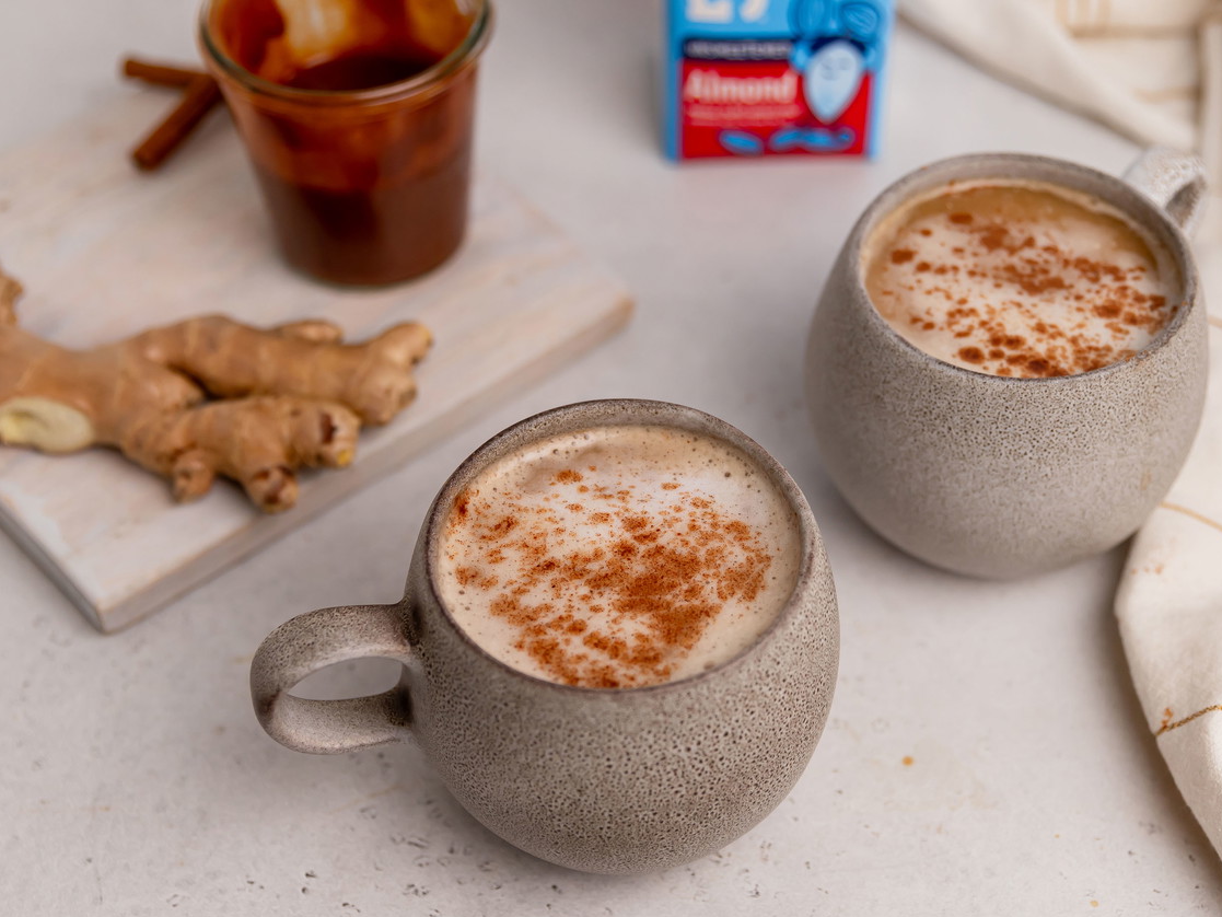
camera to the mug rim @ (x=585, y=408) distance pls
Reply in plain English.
Maybe 0.476 m.
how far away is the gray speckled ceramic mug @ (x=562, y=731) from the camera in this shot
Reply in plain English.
0.429 m.
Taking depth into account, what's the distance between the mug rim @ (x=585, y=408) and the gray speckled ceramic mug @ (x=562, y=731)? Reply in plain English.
It comes to 0.082 m.
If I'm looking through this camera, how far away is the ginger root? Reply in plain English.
Estimated at 0.558 m.
